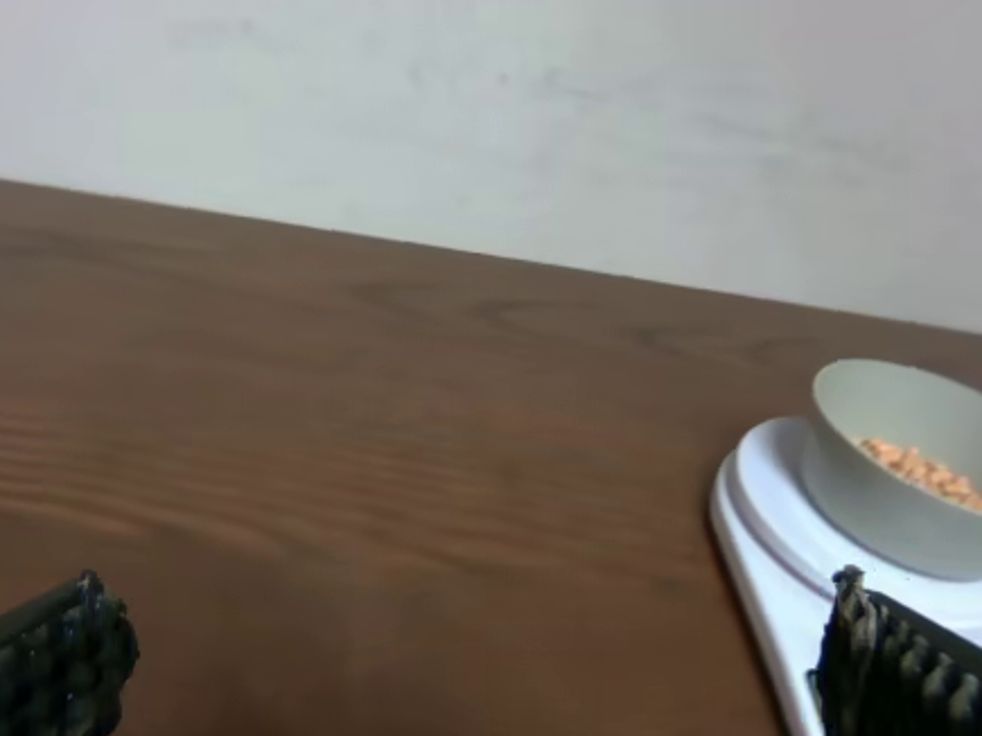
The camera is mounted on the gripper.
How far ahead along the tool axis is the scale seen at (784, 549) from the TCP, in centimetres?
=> It's 18.5 centimetres.
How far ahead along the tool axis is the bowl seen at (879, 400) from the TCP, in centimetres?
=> It's 26.5 centimetres.
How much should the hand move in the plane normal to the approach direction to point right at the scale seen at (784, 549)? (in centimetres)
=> The gripper should go 13.5 centimetres to the right and 14.1 centimetres down.
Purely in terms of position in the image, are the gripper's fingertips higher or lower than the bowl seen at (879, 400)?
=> The gripper's fingertips are lower in the image.
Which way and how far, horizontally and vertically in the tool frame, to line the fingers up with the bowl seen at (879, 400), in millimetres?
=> To line the gripper up with the bowl seen at (879, 400) in its own frame, it should move 209 millimetres to the right and 110 millimetres down.
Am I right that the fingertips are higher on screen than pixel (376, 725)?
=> Yes.
